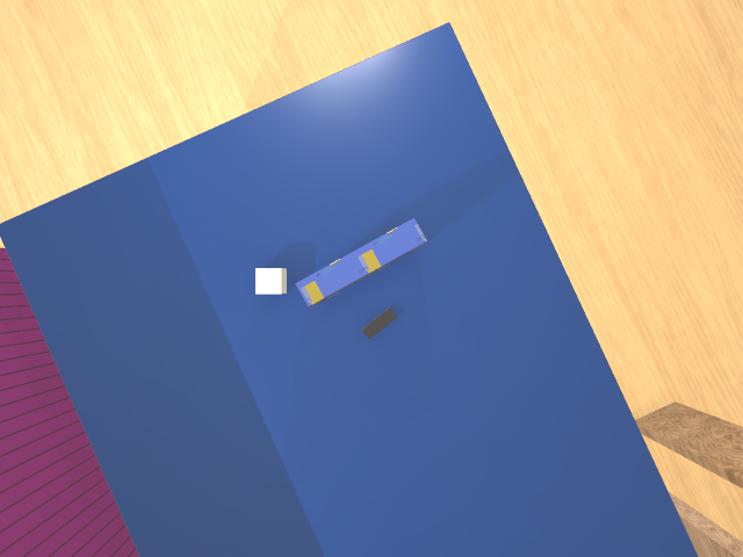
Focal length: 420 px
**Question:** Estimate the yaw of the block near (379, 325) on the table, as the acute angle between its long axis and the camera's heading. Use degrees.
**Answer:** About 51°

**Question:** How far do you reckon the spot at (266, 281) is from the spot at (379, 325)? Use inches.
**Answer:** About 8 inches

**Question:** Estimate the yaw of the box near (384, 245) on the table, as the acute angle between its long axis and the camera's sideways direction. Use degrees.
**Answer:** About 29°

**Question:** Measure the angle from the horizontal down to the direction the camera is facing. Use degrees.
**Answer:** About 89°

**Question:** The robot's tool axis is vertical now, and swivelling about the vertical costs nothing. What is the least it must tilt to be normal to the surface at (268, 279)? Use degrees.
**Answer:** About 0°

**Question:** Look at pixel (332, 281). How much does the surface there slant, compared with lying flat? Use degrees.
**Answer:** About 0°

